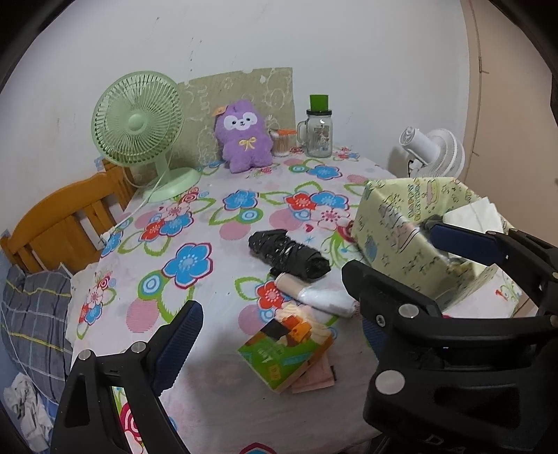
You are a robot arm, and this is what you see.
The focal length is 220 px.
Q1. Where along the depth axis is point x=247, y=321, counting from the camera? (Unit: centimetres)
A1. Estimated at 22.4 cm.

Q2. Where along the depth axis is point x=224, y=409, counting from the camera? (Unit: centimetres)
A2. Estimated at 15.1 cm.

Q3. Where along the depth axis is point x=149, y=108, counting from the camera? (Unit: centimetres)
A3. Estimated at 30.1 cm.

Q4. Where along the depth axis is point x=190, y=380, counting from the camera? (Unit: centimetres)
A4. Estimated at 17.1 cm.

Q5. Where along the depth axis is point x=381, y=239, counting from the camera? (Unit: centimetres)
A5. Estimated at 22.3 cm.

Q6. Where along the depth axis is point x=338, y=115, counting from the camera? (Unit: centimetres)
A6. Estimated at 64.0 cm.

